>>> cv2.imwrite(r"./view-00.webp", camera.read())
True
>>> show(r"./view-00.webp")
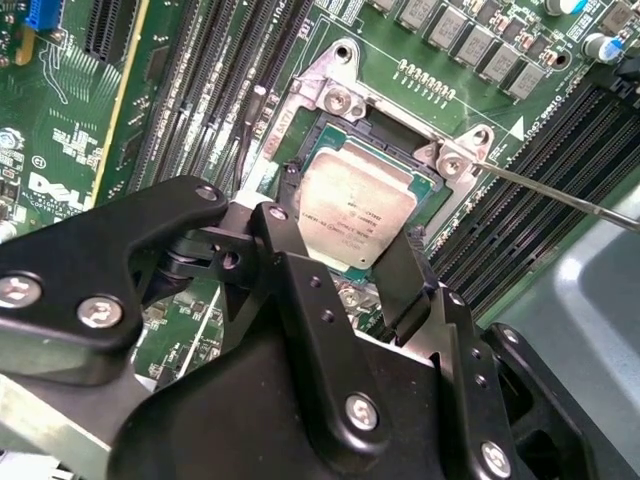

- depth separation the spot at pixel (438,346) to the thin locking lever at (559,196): 0.039m
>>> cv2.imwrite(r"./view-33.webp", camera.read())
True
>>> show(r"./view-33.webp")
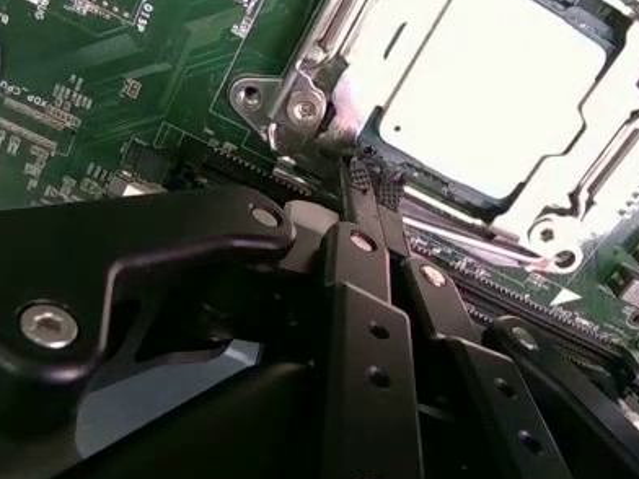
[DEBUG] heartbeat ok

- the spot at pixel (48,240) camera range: 0.084m
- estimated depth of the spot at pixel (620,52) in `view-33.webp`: 0.142m
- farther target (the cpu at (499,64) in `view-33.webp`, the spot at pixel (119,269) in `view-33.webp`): the cpu at (499,64) in `view-33.webp`
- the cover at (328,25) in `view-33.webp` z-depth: 0.141m
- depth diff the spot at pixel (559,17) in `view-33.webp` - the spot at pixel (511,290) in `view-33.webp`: -0.040m
